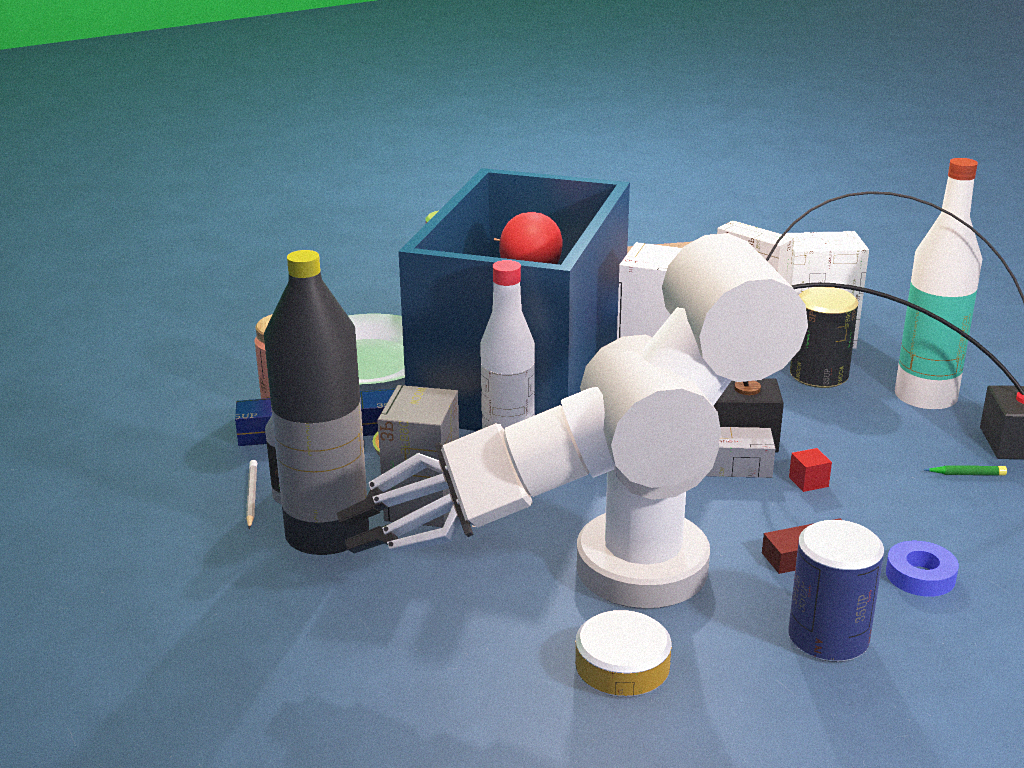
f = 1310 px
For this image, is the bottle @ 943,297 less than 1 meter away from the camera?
Nope
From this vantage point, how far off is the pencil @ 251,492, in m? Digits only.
1.43
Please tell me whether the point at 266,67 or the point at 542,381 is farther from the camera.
point at 266,67
